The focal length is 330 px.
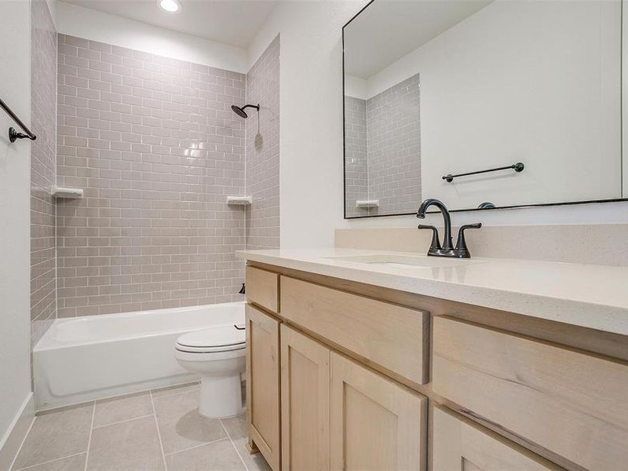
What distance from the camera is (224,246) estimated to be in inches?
122

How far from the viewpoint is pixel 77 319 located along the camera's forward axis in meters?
2.46

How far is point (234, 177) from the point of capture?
10.3ft

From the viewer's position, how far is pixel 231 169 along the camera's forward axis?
10.3 ft

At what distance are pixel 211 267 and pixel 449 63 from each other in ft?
8.07

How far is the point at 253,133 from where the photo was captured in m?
3.01

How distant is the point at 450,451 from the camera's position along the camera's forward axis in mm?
609

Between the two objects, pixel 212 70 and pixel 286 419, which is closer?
pixel 286 419

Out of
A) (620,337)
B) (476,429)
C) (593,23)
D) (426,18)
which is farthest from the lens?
(426,18)

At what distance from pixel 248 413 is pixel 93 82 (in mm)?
2695

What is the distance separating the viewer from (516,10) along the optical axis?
1.08 m

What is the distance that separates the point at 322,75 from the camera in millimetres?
1990

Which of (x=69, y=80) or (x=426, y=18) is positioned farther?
(x=69, y=80)

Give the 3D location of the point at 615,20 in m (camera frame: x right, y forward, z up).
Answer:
(0.76, 0.87, 0.55)

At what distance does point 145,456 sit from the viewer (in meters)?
1.54

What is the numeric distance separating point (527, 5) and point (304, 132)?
52.4 inches

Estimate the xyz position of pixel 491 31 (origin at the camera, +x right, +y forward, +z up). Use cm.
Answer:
(61, 116, 70)

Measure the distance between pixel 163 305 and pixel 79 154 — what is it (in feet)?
4.53

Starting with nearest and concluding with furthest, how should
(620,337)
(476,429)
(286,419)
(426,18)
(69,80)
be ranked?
(620,337), (476,429), (286,419), (426,18), (69,80)

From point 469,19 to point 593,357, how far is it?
1257mm

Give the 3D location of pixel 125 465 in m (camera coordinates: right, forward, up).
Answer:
(-0.85, 1.48, -1.04)

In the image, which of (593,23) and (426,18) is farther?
(426,18)

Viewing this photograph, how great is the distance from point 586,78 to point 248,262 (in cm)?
138
